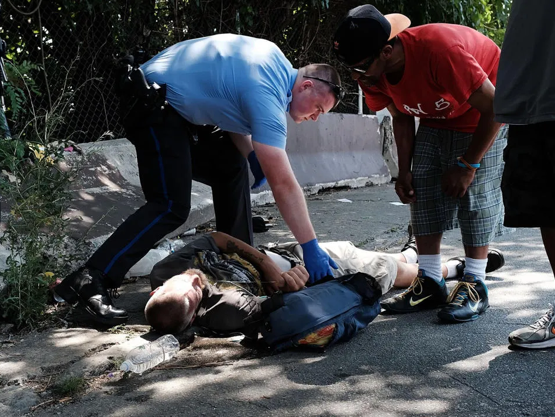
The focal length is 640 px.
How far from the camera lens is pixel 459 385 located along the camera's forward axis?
2337 mm

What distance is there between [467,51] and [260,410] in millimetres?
1892

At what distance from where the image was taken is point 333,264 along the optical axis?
11.4 feet

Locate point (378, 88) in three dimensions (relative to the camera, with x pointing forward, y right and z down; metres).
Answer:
(3.35, 0.52, -0.62)

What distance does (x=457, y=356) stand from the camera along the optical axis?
2.64 meters

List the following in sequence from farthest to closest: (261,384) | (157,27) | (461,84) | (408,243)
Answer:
1. (157,27)
2. (408,243)
3. (461,84)
4. (261,384)

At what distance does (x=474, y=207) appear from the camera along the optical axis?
3.25 meters

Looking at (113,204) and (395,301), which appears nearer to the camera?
(395,301)

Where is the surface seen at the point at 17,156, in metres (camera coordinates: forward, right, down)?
(3.16, -1.30, -0.26)

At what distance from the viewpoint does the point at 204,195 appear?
5.42m

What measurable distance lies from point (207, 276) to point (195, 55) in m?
1.19

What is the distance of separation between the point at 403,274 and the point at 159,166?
1563 millimetres

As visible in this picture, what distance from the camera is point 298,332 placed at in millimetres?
2710

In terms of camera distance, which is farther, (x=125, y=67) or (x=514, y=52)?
(x=125, y=67)

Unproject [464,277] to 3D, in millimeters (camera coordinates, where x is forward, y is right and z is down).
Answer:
(3293, 949, 349)

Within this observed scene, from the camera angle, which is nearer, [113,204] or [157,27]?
[113,204]

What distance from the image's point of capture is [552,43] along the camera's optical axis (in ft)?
7.98

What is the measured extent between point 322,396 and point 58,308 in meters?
1.70

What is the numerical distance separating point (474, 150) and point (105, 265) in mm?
1871

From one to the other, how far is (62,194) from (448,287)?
2.22 m

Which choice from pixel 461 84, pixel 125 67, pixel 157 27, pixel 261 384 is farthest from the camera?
pixel 157 27

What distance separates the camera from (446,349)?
273 centimetres

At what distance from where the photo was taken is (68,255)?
3632mm
